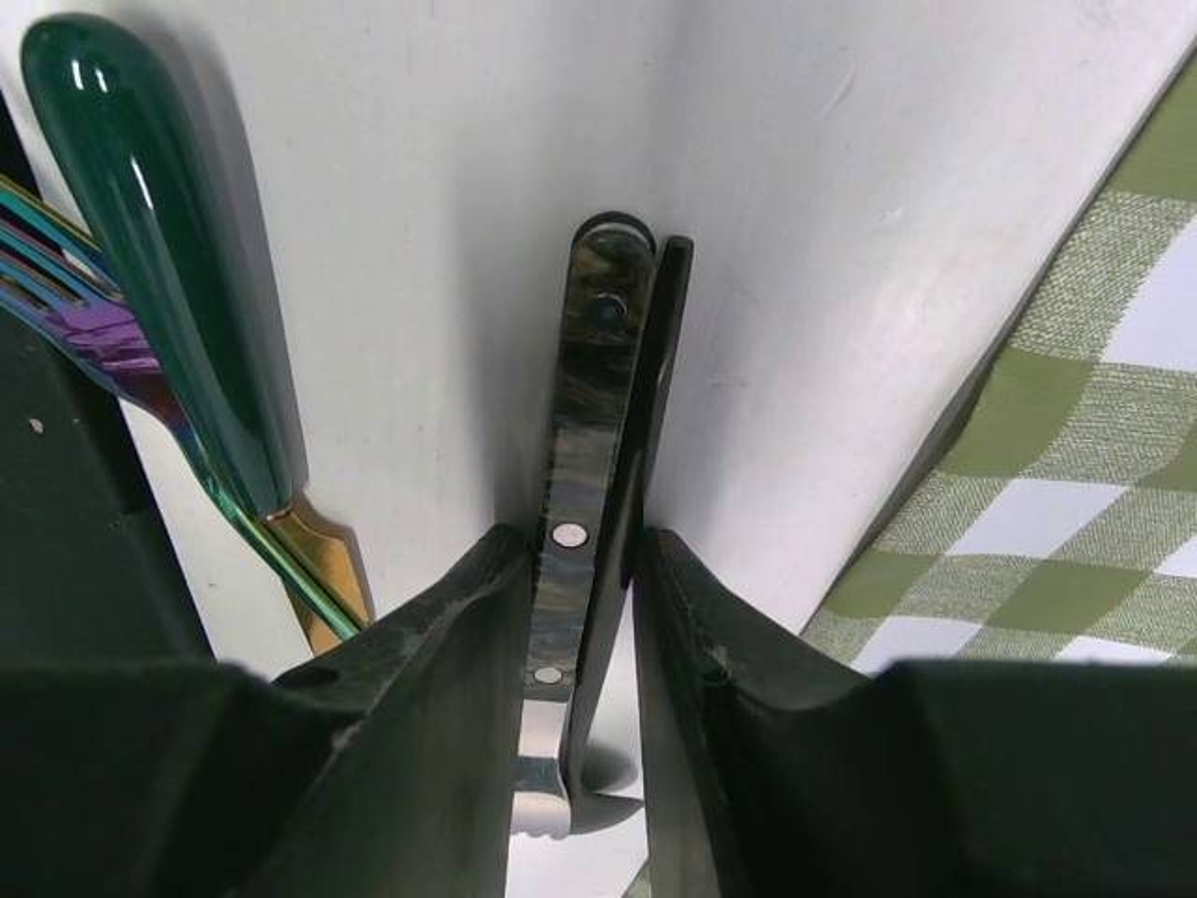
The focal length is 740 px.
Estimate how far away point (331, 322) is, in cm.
11.4
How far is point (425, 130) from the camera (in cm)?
9.3
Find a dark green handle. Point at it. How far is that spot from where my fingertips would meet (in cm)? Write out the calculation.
Where the fingertips would meet: at (581, 535), depth ≈ 14.9 cm
Dark green handle: at (101, 92), depth ≈ 8.0 cm
Ahead = object depth - fingertip depth = 8.0 - 14.9 = -6.9 cm
Right of the fingertips ≈ -5.1 cm
Down from the fingertips ≈ -5.7 cm
Straight-line distance = √(ahead² + right² + down²) = √((-6.9)² + (-5.1)² + (-5.7)²) = 10.3 cm
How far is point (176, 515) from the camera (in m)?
0.149
